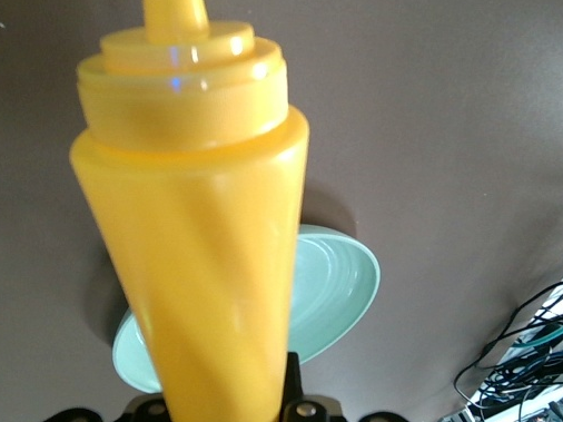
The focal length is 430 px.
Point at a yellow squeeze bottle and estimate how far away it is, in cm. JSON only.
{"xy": [189, 154], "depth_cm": 6.8}
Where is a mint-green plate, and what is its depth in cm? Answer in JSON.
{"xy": [335, 284], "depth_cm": 34.9}
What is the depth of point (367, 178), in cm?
28.5
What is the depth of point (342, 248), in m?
0.308
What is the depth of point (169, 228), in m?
0.070
